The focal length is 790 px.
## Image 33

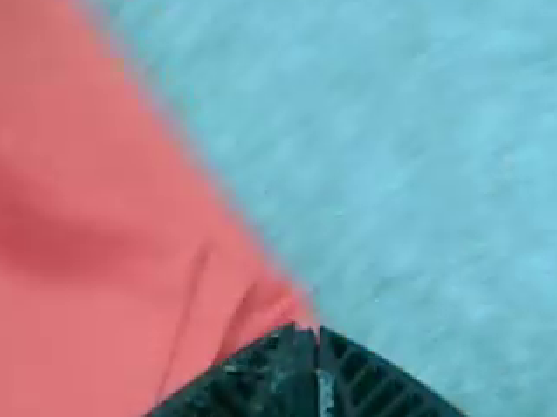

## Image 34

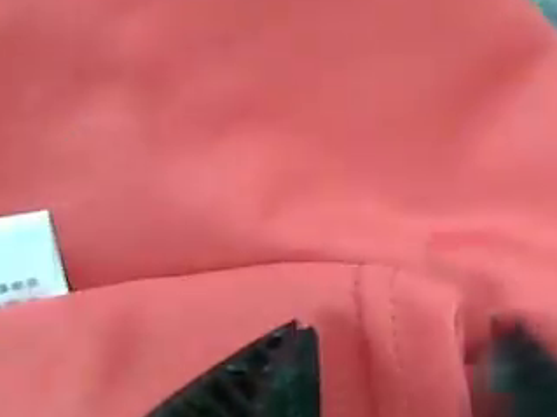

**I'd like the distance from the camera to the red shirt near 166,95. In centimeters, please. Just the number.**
14.7

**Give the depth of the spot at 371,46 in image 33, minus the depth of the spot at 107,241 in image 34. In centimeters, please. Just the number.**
15.2

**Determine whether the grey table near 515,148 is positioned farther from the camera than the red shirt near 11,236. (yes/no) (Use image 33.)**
Yes

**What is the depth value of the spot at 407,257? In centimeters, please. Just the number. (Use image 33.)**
30.1

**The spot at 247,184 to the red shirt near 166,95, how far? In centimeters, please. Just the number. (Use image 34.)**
2.1

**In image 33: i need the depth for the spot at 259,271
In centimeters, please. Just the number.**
28.1

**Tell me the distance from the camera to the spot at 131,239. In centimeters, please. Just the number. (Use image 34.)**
15.4

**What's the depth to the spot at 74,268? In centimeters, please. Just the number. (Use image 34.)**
15.6

